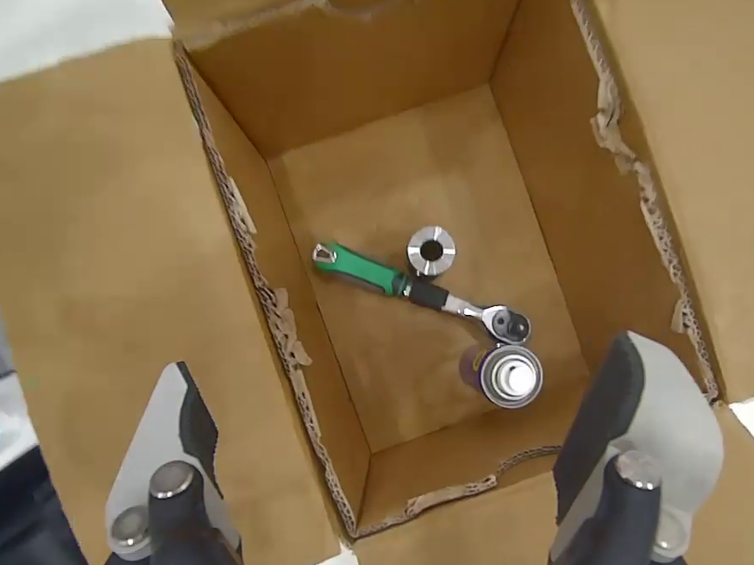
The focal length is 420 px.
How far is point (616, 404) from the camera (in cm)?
8.4
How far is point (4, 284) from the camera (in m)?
0.215
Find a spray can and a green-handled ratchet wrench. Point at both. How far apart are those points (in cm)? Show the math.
Spray can: at (505, 373), depth ~ 28.2 cm
Green-handled ratchet wrench: at (508, 325), depth ~ 36.7 cm
Difference across the image ~ 3.8 cm
Depth difference = 36.7 - 28.2 = 8.5 cm
Distance = sqrt(difference across the image**2 + depth difference**2) = sqrt(3.8**2 + 8.5**2) = 9.3 cm
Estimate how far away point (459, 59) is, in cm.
33.4
